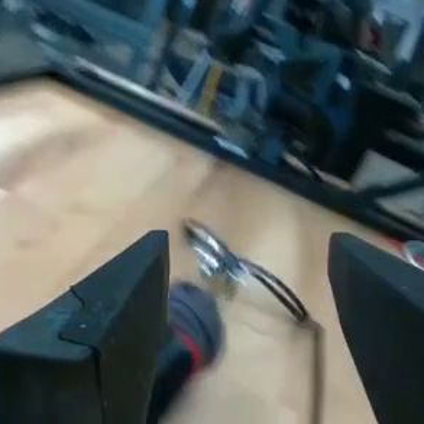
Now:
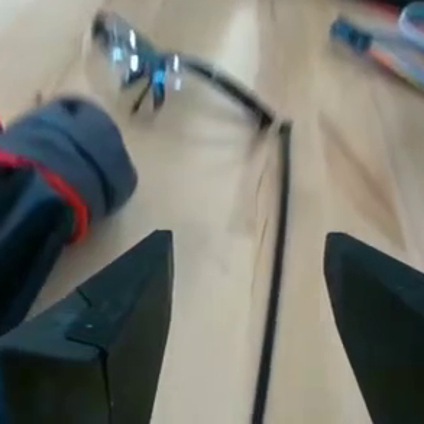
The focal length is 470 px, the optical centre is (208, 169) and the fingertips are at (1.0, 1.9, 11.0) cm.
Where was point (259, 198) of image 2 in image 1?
[299, 382]
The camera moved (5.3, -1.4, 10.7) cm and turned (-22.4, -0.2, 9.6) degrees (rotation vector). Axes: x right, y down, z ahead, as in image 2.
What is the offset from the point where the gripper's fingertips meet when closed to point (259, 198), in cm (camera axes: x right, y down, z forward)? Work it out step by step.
Match in image 1: (299, 382)
Lens distortion: small
Corrected for the turn = (299, 382) rotated by (22.4, 0.2, -9.6) degrees = (310, 170)
Parallax in x = 310 - 259 = 51 px
Pixels from centre = 310 - 208 = 102 px
Depth = (focal length · move right - pixels from centre · move ahead) / parallax = (470 · 5.3 - 102 · 10.7) / 51 = (2491 - 1091.4) / 51 = 1399.6 / 51 = 27.4 cm
Right of the camera = (x - centre x) · depth / focal length = (259 - 208) · 27.4 / 470 = 3.0 cm
Down from the camera = (y - centre y) · depth / focal length = (198 - 169) · 27.4 / 470 = 1.7 cm
Offset = (right, down, depth) - fingertips = (3.0, 1.7, 27.4) - (1.0, 1.9, 11.0) = (2.0, -0.2, 16.4) cm
If I closed now, would that point be between the fingertips? no
